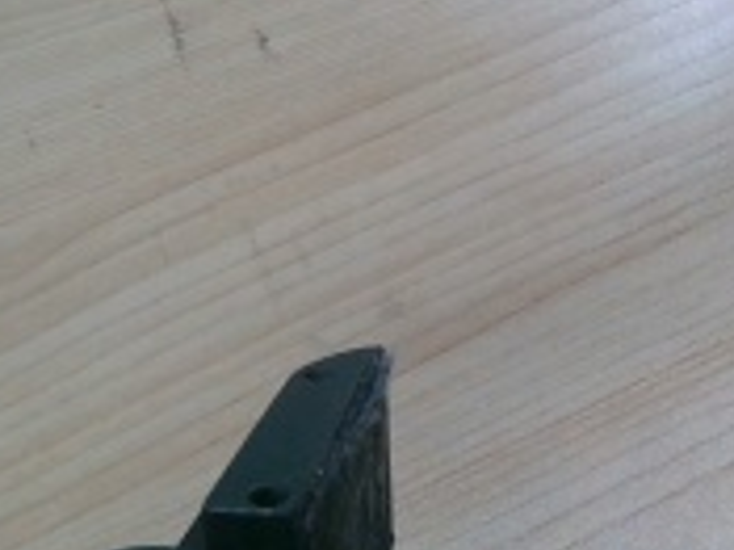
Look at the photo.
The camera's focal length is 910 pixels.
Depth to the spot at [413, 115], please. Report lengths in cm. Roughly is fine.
22 cm
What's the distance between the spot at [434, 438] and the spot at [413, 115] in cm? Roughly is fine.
9 cm
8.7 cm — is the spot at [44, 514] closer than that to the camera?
no
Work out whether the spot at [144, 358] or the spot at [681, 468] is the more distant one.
the spot at [144, 358]
